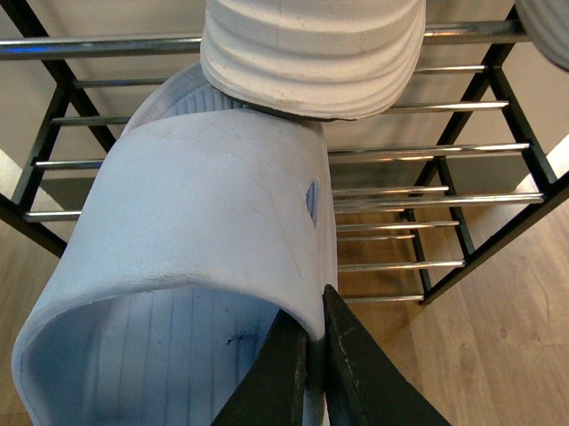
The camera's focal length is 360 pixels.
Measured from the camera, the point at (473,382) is 21 inches away.
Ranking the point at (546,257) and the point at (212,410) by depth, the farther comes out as the point at (546,257).
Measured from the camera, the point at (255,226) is 3 inches away.
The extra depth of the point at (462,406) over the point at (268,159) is 16 inches.
